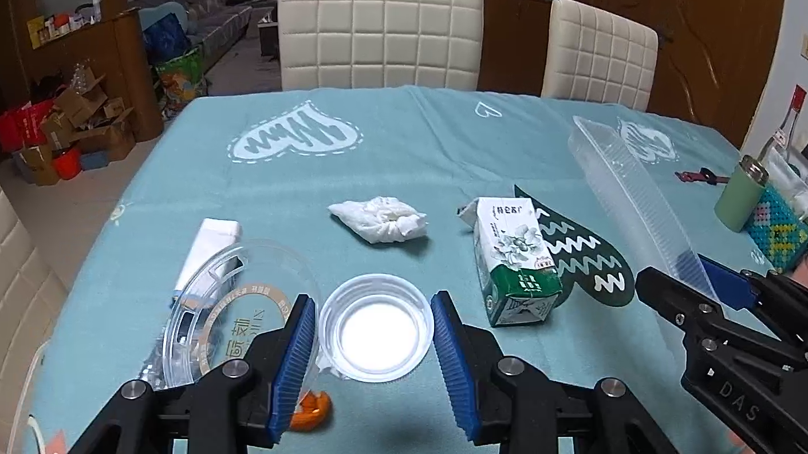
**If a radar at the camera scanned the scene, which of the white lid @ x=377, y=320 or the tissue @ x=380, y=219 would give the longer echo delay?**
The tissue.

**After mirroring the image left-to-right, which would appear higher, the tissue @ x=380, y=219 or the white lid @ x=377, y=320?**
The tissue.

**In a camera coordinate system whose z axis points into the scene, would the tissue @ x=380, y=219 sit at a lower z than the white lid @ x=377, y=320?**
No.

